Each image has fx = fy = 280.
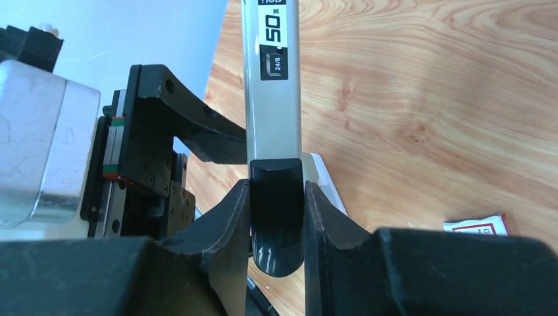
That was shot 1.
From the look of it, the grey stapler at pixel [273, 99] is 13 centimetres from the camera.
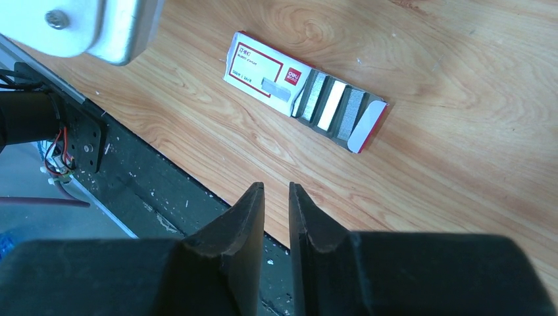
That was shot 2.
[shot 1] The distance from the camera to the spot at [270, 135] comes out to 14 centimetres.
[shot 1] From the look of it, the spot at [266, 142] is 14 centimetres from the camera.
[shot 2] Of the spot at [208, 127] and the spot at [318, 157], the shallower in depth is the spot at [318, 157].
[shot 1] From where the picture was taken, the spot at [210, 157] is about 21 centimetres away.
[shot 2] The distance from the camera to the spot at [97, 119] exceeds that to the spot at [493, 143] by 17 centimetres.
